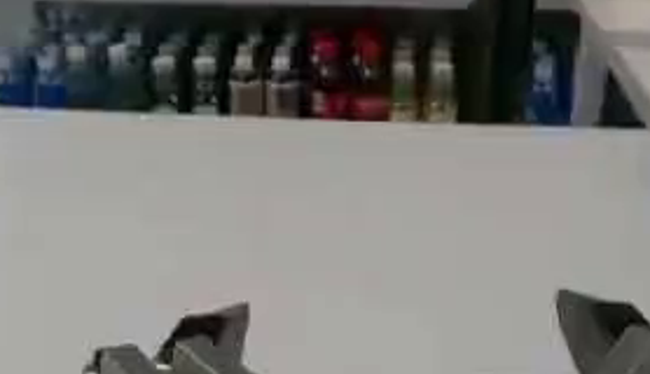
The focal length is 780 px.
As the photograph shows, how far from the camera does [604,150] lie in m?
0.590

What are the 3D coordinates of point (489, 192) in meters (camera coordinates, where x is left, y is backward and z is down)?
(-0.116, -0.536, 0.004)

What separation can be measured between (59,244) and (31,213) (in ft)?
0.154

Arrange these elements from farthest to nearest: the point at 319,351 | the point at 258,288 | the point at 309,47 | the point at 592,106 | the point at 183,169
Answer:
the point at 309,47, the point at 592,106, the point at 183,169, the point at 258,288, the point at 319,351

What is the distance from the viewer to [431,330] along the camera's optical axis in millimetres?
406

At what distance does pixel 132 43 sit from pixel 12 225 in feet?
3.282

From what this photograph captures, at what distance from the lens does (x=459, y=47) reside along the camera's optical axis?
1.424 m

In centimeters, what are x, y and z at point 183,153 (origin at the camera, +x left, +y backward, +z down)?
(10.5, -59.6, -2.6)

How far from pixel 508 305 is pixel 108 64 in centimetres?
114.4

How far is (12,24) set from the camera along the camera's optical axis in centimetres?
170.8

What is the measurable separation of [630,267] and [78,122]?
0.441m

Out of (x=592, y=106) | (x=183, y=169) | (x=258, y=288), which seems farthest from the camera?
(x=592, y=106)

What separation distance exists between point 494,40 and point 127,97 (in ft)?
2.179

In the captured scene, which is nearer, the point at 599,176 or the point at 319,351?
the point at 319,351

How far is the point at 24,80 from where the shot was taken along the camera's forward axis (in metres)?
1.445

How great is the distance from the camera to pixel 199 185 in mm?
550

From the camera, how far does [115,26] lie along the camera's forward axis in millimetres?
1525

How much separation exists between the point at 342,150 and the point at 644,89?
316 millimetres

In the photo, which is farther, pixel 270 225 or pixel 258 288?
pixel 270 225

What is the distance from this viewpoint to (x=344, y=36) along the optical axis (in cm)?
143.3

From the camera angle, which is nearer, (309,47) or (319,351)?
(319,351)

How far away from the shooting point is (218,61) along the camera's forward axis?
141.8 cm

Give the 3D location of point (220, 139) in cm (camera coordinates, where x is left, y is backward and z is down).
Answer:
(8.0, -61.6, -3.8)
